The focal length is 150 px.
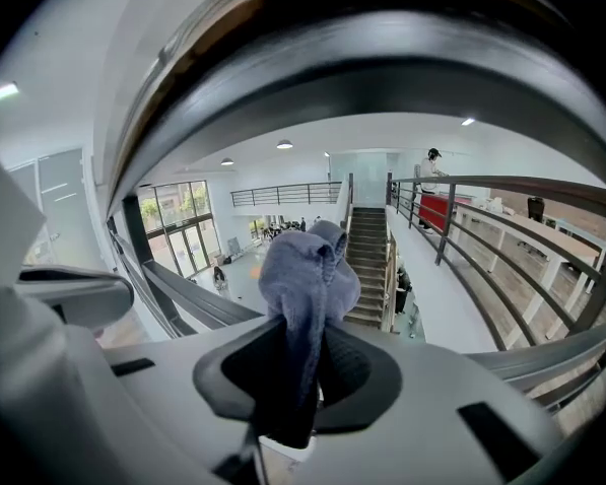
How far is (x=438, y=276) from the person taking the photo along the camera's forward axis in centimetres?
125.9

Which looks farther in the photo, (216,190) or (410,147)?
(216,190)

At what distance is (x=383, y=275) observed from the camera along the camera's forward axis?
4002 mm

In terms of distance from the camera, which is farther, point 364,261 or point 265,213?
point 265,213

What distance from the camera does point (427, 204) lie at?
6.936ft

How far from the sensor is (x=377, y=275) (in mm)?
4066

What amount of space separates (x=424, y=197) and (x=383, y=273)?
97.67 inches

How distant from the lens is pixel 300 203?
669.7 centimetres

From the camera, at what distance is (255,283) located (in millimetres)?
6130

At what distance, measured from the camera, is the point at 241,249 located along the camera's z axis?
9.169m

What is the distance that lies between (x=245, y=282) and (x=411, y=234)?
613.5 cm

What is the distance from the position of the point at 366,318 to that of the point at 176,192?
346.06 inches

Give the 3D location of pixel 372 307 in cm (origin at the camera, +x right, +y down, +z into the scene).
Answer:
(178.6, 168.3, 361.4)

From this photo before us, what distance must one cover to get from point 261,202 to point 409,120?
23.778ft

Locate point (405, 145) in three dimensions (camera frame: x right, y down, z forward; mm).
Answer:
(3675, -3444, 4393)

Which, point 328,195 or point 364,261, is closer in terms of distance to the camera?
point 364,261

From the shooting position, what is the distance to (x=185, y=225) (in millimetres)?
6209

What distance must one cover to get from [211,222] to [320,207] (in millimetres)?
5783

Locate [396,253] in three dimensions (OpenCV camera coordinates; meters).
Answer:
(2.361, 0.267, 3.564)

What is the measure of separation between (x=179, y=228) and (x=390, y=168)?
33.447ft

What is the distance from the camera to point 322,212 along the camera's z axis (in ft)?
21.052
